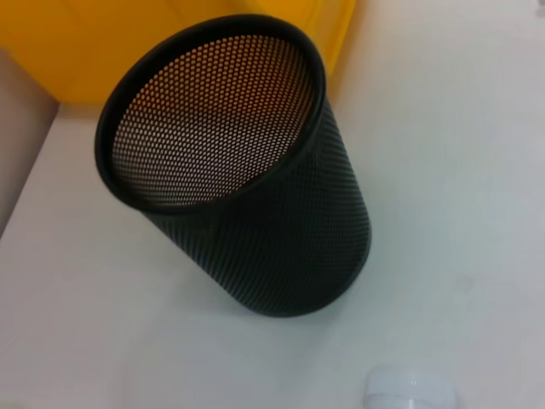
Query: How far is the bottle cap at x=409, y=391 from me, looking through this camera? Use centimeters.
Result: About 20.6 cm from the camera.
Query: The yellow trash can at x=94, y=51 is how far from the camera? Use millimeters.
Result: That's 293 mm.
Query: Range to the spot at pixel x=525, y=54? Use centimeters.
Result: Looks like 26.7 cm.
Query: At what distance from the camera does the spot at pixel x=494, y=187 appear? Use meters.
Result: The camera is 0.237 m from the spot at pixel x=494, y=187.
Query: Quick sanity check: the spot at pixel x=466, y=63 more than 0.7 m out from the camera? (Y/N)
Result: N
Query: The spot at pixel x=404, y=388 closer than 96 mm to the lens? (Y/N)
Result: N
